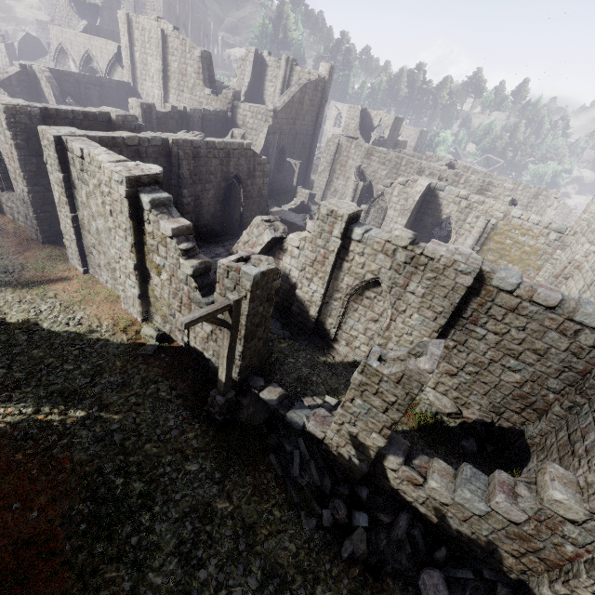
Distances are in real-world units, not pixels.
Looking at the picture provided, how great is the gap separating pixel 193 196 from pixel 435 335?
14963 mm

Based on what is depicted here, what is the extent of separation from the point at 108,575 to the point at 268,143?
30417mm

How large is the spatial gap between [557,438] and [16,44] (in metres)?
64.1

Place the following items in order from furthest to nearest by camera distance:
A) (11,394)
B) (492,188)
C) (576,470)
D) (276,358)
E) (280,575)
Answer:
1. (492,188)
2. (276,358)
3. (11,394)
4. (576,470)
5. (280,575)

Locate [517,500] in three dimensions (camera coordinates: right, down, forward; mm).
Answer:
(4625, 4273, 6258)

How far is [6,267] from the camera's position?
13.5 m

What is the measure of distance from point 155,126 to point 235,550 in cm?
2699

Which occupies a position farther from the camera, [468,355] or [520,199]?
[520,199]

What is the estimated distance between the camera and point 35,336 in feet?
34.8

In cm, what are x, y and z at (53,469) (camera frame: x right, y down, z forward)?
(-609, 428, 743)

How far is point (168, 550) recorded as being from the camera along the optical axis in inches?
261

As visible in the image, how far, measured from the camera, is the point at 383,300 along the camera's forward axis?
39.4 ft

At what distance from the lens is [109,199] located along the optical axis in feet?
33.2

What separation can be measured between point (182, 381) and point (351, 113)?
41.1 metres

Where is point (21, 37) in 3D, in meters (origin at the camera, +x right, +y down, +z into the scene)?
(-35.44, -33.41, 38.25)

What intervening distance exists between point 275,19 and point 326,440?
257ft

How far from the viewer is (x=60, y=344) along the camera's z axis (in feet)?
34.6

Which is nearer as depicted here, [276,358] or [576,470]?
[576,470]

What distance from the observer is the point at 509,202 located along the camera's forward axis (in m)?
22.8

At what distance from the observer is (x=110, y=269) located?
506 inches

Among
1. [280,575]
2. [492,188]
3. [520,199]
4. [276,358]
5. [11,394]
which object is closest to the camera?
[280,575]

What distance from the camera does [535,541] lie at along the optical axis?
20.4ft

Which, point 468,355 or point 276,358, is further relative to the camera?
point 276,358
